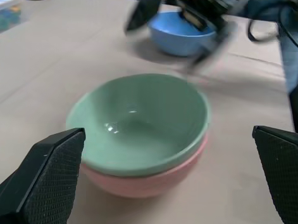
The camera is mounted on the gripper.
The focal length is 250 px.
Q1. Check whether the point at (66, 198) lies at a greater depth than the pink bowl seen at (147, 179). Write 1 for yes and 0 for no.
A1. 0

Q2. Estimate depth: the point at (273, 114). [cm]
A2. 35.7

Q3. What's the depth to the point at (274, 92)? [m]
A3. 0.400

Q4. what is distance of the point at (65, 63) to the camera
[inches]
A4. 17.3

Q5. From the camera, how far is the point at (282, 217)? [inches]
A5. 3.2

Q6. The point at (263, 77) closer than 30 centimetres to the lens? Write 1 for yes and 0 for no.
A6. 0

